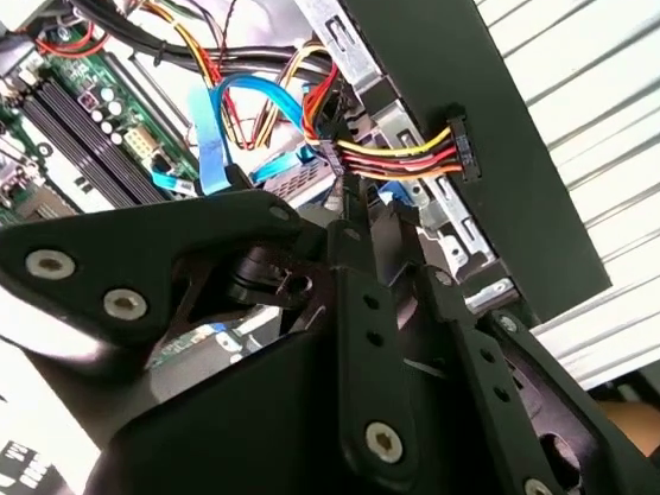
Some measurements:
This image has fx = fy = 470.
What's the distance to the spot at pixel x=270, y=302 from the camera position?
111mm

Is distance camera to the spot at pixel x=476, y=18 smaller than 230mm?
yes

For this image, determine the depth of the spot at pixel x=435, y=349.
102mm

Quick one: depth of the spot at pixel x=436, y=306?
113mm

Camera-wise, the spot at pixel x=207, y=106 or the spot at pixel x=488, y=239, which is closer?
the spot at pixel x=207, y=106

